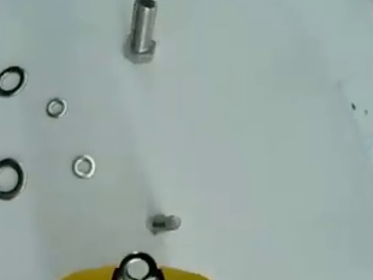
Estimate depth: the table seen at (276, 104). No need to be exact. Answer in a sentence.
It's about 26 centimetres away.
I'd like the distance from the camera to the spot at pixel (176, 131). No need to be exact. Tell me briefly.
Maybe 22 centimetres.
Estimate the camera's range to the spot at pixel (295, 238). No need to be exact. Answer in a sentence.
I'd say 22 centimetres.
